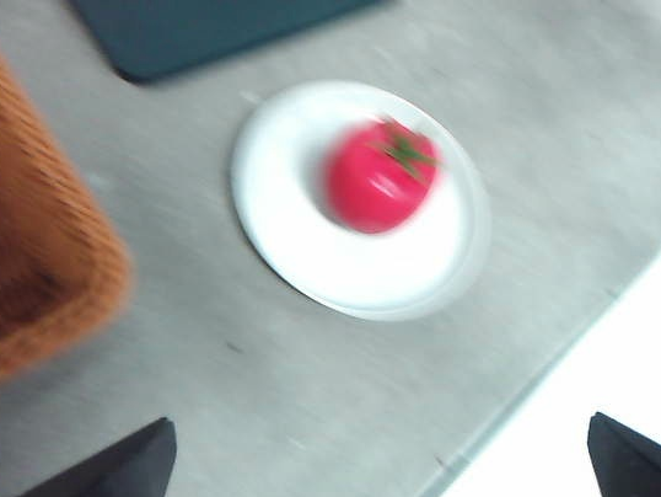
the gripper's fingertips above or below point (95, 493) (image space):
Above.
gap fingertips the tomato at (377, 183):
26.5 cm.
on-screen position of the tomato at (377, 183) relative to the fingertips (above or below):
Above.
